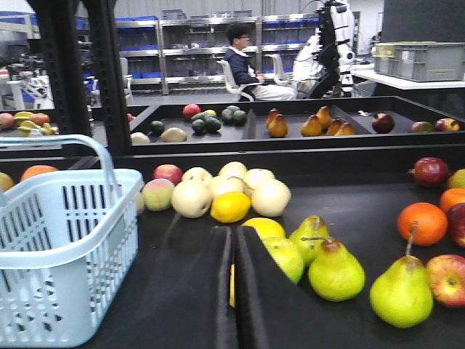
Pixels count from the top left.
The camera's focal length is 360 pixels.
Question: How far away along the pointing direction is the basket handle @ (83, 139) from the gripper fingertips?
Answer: Roughly 35 centimeters.

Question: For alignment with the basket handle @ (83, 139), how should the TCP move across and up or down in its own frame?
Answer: Left by 19 centimeters, then down by 7 centimeters.

